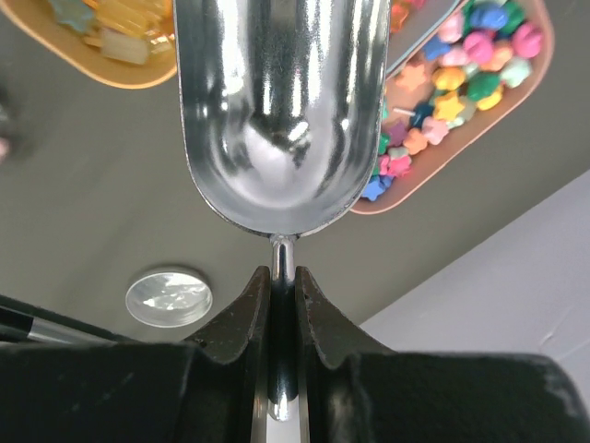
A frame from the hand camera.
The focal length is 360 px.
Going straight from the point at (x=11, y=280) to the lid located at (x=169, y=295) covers 14 cm.
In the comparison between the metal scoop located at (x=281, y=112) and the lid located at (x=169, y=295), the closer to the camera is the metal scoop.
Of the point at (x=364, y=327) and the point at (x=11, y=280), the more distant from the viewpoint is the point at (x=364, y=327).
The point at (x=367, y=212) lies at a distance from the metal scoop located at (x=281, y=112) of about 23 cm.
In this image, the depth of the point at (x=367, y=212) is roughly 32 cm.
